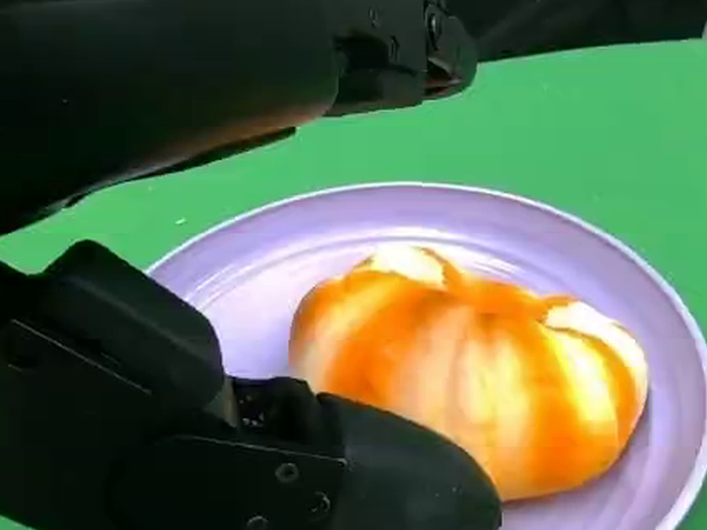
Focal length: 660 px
The plate at 644,502 from the roll at 476,372, distance?
=> 5.6 centimetres
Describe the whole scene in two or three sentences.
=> A golden-brown bread roll sits on a light purple plate, which rests on a green surface. Black robotic gripper parts reach in from the left side and top of the view.
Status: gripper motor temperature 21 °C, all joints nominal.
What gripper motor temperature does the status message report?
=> 21 °C
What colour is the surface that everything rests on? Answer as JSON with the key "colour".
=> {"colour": "green"}
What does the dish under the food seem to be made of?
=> Probably plastic
How much distance separates the camera from the spot at pixel 661,194?
=> 31.0 centimetres
